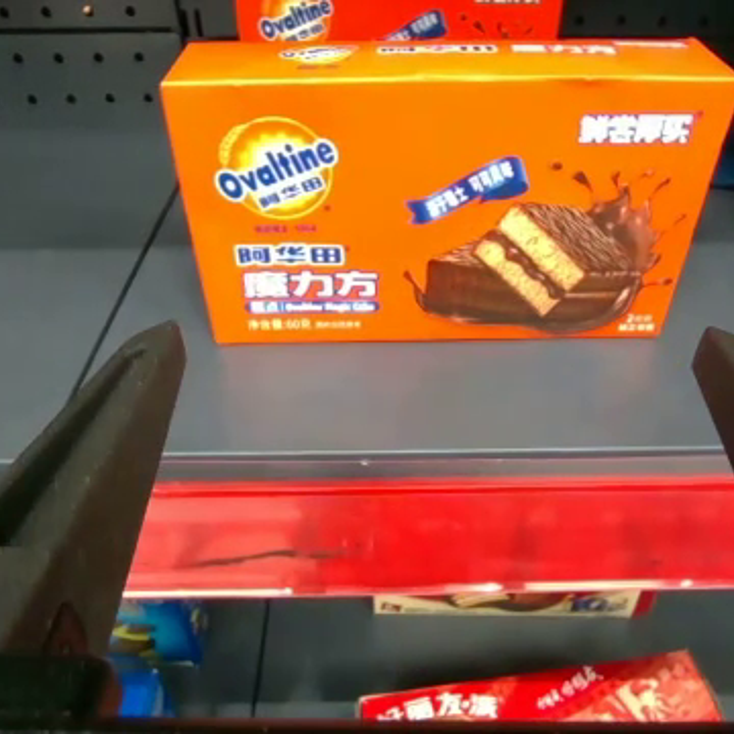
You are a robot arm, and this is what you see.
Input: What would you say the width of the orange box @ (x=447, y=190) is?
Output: approx. 10.8 cm
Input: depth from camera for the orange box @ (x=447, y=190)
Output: approx. 23.3 cm
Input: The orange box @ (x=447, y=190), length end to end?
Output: approx. 18.4 cm
